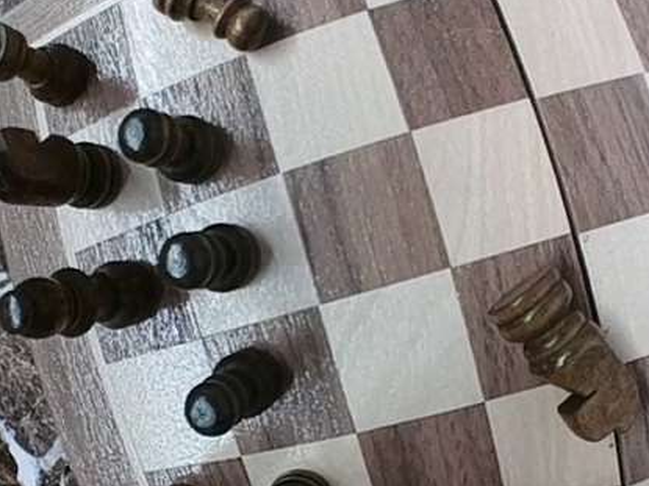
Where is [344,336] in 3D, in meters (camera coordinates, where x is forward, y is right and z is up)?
(0.117, 0.004, -0.021)

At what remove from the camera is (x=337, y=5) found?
0.12 metres

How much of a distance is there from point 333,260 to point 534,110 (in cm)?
5.5

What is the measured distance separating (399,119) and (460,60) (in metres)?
0.02

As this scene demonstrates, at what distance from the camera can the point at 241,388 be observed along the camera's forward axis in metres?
0.10

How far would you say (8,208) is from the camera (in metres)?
0.14

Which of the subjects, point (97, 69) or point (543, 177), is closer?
point (543, 177)

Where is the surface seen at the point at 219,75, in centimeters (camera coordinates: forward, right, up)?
(12.2, -2.5, 4.0)

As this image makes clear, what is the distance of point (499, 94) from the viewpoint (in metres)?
0.11

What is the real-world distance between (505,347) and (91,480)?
0.12m

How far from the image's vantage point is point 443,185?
0.11m

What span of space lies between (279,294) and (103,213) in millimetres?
51

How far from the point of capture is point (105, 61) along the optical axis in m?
0.13

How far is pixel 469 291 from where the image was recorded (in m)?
0.11

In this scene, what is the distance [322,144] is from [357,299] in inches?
1.37

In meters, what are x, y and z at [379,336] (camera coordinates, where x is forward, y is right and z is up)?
(0.115, 0.012, -0.020)

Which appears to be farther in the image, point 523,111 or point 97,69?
point 97,69

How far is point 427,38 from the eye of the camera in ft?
0.37

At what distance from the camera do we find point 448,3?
0.11 metres

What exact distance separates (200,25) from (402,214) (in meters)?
0.07
